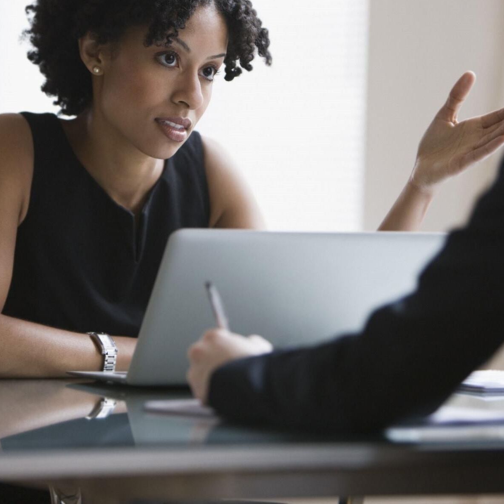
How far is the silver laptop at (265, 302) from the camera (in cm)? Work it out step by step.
Edge pixels: (74, 375), (444, 236)
Actual size ≈ 36.7 cm
Size in the image = sqrt((444 - 74)^2 + (375 - 236)^2) = 395 px
Focal length ≈ 1940 px
Depth = focal length * actual size / size in the image = 1940 * 36.7 / 395 = 180.2 cm
